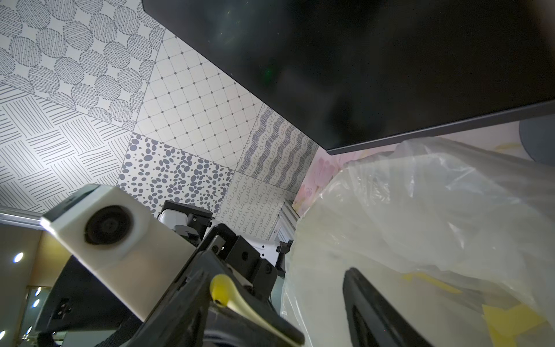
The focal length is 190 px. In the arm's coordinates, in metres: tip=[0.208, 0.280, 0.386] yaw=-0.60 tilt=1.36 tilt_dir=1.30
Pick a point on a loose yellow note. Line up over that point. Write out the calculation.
Loose yellow note: pixel (223, 289)
Where the gripper would land: (500, 326)
Error right in the image ≈ -0.018 m
Error up in the image ≈ -0.002 m
Image right, in the arm's axes = (cos(yaw), sin(yaw)) = (cos(-0.60), sin(-0.60)) = (0.825, -0.565)
Image up, in the arm's axes = (-sin(yaw), cos(yaw)) = (0.565, 0.825)
Move = error right × image right + error up × image up = -0.018 × (0.825, -0.565) + (-0.002) × (0.565, 0.825) = (-0.016, 0.009) m
Goal = tip + move = (0.208, 0.280) + (-0.016, 0.009) = (0.192, 0.289) m
Length of the move = √((-0.016)² + 0.009²) = 0.018 m
Lined up already (within 0.02 m)? 0.018 < 0.02, so yes
